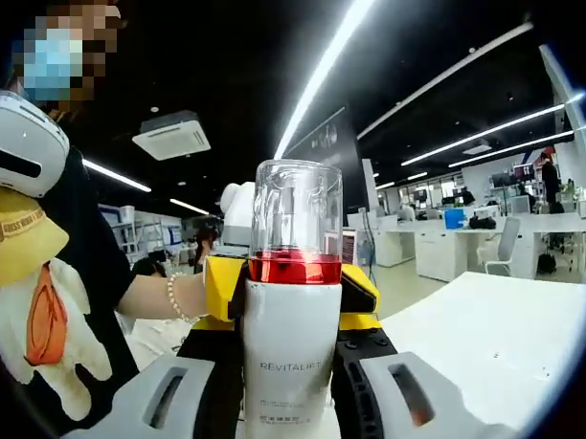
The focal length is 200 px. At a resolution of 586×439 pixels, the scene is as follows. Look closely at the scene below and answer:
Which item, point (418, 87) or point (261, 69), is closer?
point (261, 69)

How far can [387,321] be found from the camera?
65.2cm

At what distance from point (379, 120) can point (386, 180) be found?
2571 mm

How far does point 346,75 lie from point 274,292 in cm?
278.0

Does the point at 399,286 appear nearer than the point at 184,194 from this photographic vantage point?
Yes

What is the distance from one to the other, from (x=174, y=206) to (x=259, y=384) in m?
6.21

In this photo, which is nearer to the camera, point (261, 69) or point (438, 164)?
point (261, 69)

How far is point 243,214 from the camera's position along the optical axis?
0.616 ft

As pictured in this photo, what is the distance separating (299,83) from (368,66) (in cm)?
90.3

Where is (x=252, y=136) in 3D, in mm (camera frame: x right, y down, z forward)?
(-671, -1397, 3145)

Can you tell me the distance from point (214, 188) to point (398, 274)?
16.147 feet

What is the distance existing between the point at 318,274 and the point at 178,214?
640.2cm

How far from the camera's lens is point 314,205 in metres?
0.08

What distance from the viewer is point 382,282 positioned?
9.425ft

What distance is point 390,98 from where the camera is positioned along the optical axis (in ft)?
7.98

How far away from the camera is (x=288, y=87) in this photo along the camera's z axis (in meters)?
2.10

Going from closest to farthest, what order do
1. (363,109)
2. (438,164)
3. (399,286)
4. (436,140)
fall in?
(399,286) → (363,109) → (436,140) → (438,164)

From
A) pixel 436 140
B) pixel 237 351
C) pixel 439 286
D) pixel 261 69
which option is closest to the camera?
pixel 237 351

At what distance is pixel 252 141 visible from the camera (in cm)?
330.9

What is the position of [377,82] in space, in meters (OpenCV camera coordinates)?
(1.166, -1.860, 2.117)

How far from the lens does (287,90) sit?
85.09 inches

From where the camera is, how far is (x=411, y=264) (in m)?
3.34

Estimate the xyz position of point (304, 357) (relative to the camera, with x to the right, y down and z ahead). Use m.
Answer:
(0.005, 0.053, 0.065)
